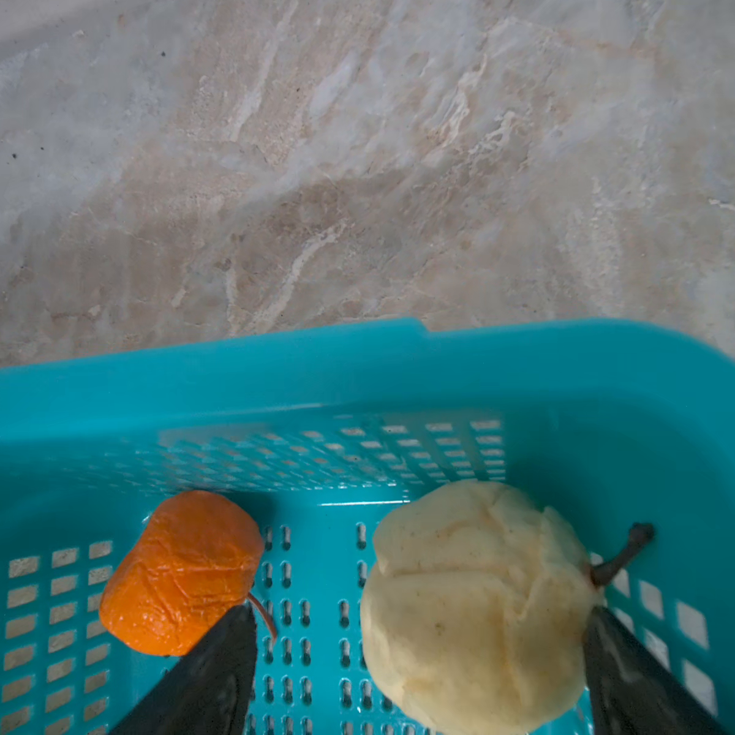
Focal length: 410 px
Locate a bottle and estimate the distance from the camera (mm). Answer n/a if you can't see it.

n/a

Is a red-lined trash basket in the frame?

No.

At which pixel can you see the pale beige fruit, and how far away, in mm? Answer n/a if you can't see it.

(476, 611), 102 mm

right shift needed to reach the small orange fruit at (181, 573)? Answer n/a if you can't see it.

No.

